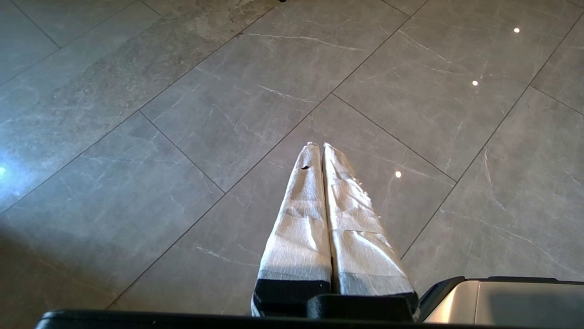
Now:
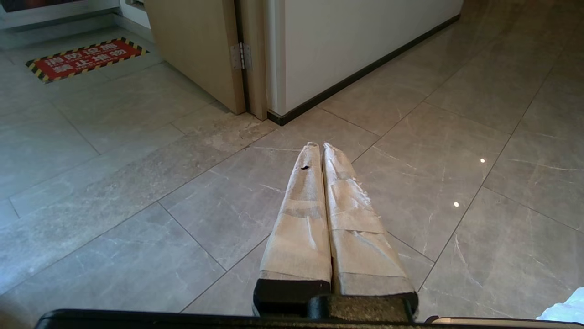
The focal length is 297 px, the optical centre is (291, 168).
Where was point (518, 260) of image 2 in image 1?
[553, 179]
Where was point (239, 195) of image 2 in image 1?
[234, 101]
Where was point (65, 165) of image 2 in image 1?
[21, 63]
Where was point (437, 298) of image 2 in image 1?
[453, 221]
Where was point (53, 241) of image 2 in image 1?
[31, 161]
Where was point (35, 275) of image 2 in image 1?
[22, 199]
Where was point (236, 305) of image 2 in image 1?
[238, 230]
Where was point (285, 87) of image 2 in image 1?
out of view
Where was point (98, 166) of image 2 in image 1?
[61, 64]
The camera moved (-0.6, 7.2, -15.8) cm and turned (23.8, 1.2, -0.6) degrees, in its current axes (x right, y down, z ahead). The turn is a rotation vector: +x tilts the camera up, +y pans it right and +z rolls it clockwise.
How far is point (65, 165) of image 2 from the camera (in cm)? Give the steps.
Match in image 1: (21, 63)
Lens distortion: small
Corrected for the turn = (21, 63) rotated by (-23.8, -1.2, 0.6) degrees = (26, 187)
Shift in x = 26 - 65 = -39 px
Pixels from centre = 26 - 291 = -265 px
Depth = (focal length * move right - pixels from centre * move ahead) / shift = (297 * (-0.6) - (-265) * (-15.8)) / (-39) = (-178.2 - 4187) / (-39) = -4365.2 / (-39) = 111.9 cm
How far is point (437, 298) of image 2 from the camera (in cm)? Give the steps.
Match in image 1: (453, 221)
Lens distortion: small
Corrected for the turn = (453, 221) rotated by (-23.8, -1.2, 0.6) degrees = (473, 368)
Shift in y = 368 - 298 = 70 px
Pixels from centre = 368 - 168 = 200 px
Depth = (focal length * move down - pixels from centre * move ahead) / shift = (297 * 7.2 - 200 * (-15.8)) / 70 = (2138.4 - (-3160)) / 70 = 5298.4 / 70 = 75.7 cm
